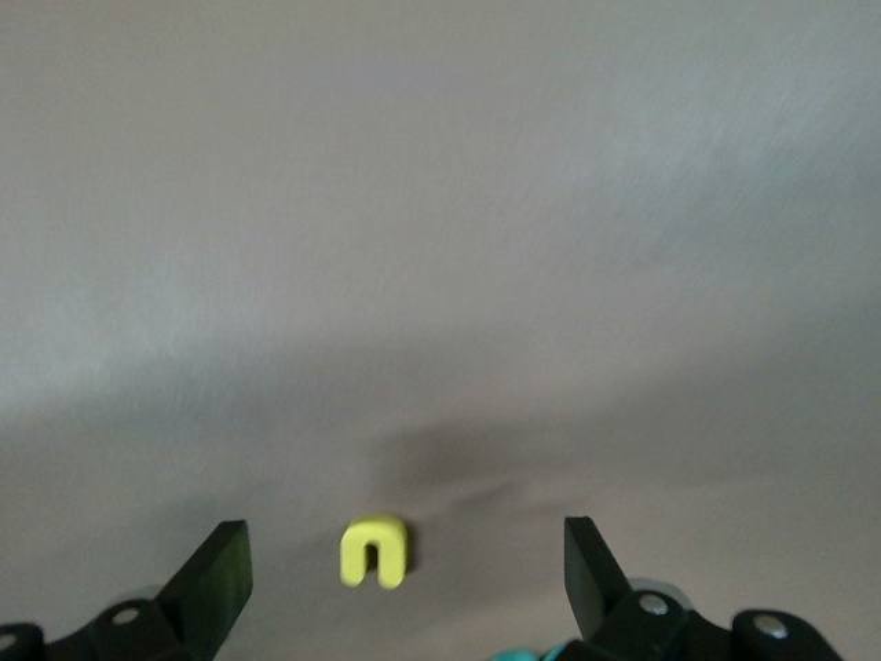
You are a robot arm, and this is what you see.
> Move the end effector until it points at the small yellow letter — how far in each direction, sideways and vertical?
1.1 centimetres to the left, then 1.7 centimetres down
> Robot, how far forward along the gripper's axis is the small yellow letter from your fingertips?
3.0 centimetres
